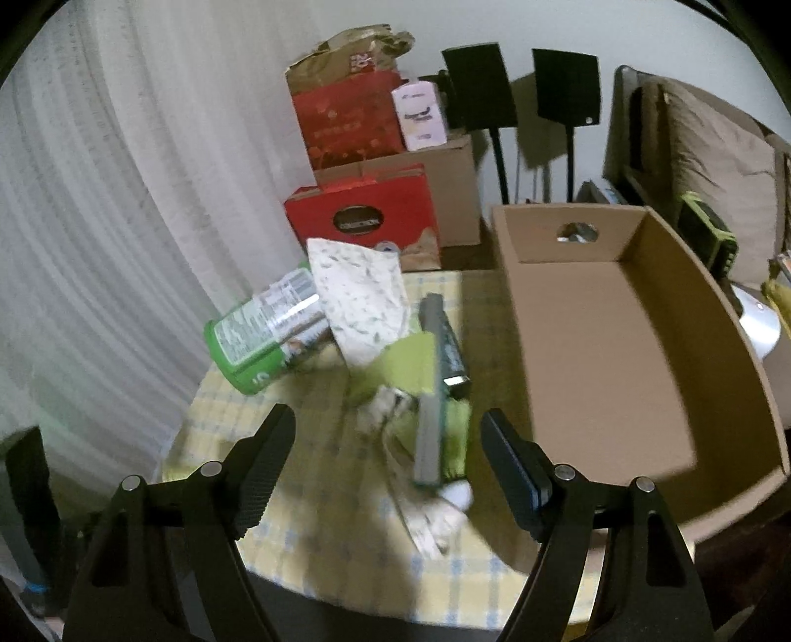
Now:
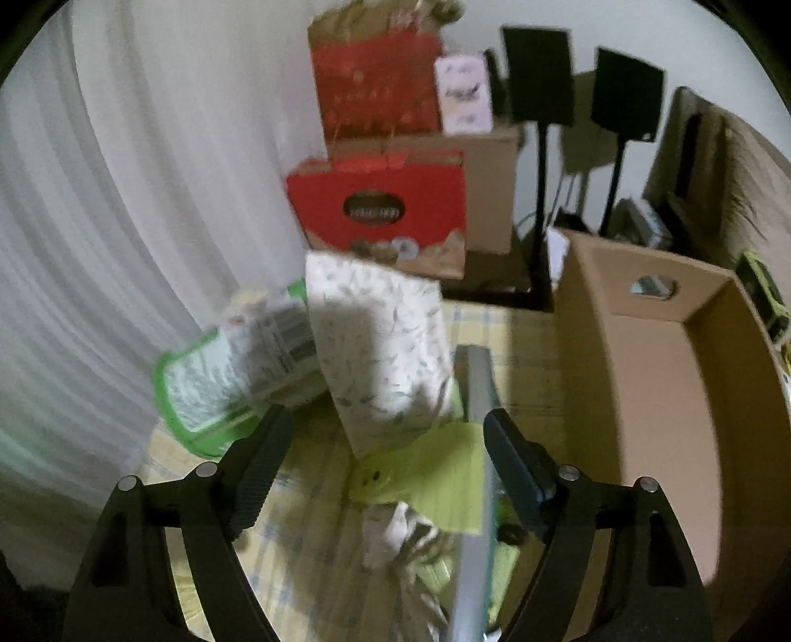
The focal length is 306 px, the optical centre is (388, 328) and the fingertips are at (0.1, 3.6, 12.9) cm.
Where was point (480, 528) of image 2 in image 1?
[432, 387]
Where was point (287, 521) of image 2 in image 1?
[303, 430]
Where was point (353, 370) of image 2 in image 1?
[342, 306]
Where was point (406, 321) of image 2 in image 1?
[376, 277]
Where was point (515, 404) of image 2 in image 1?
[465, 331]
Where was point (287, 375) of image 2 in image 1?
[300, 316]
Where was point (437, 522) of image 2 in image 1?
[403, 387]
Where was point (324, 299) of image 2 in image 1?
[320, 264]
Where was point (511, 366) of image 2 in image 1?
[461, 307]
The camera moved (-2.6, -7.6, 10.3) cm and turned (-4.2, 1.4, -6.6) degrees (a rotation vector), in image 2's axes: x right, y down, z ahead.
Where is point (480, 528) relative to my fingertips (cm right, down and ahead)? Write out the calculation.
Same point in image 1: (432, 387)
Lens distortion: too large to triangulate
Depth by eye: about 13.5 cm
Right of the camera: about 5.0 cm
Down from the camera: about 10.9 cm
Offset = (right, down, depth) - fingertips = (5.0, 10.9, 13.5) - (0.1, 3.6, 12.9) = (4.9, 7.3, 0.6) cm
Between the fingers? no
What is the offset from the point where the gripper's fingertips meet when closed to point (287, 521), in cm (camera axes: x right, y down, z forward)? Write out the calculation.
Same point in image 1: (303, 430)
Lens distortion: too large to triangulate
Depth by eye: about 18.9 cm
Right of the camera: about -7.6 cm
Down from the camera: about 14.7 cm
Offset = (right, down, depth) - fingertips = (-7.6, 14.7, 18.9) - (0.1, 3.6, 12.9) = (-7.7, 11.1, 6.0) cm
Between the fingers? no
